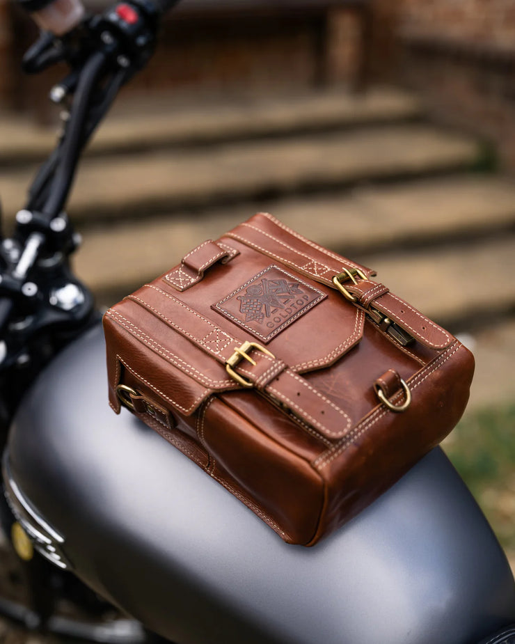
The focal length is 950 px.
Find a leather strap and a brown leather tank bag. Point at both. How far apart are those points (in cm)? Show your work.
Leather strap: pixel (333, 265), depth ≈ 80.9 cm
Brown leather tank bag: pixel (284, 375), depth ≈ 71.0 cm
Difference in the image plane ≈ 9.9 cm
Depth difference = 80.9 - 71.0 = 9.9 cm
Straight-line distance = √(difference in the image plane² + depth difference²) = √(9.9² + 9.9²) = 14.0 cm
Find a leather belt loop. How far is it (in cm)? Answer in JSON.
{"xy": [199, 264], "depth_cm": 79.4}
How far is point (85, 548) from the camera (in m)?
0.805
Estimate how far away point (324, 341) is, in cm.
74.1
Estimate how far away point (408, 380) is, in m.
0.741
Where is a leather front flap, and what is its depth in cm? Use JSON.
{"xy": [223, 325], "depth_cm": 75.4}
